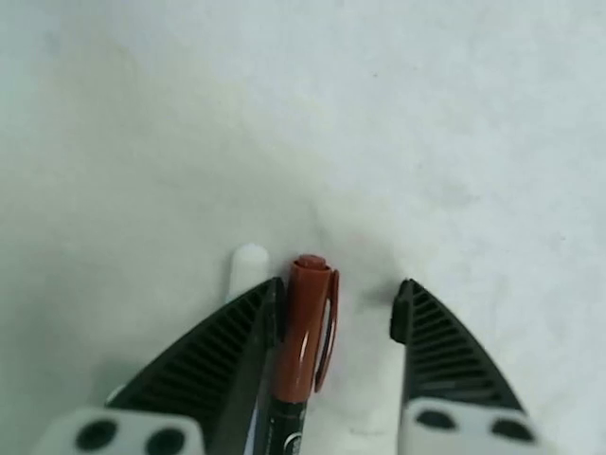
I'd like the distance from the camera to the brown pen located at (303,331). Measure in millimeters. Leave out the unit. 128
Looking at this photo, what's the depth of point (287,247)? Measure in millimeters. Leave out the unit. 148
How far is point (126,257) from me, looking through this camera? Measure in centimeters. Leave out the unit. 15.2
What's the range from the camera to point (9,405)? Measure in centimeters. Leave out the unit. 16.1
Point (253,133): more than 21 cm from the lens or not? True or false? false
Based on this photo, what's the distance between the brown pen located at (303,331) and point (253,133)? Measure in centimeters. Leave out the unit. 6.7
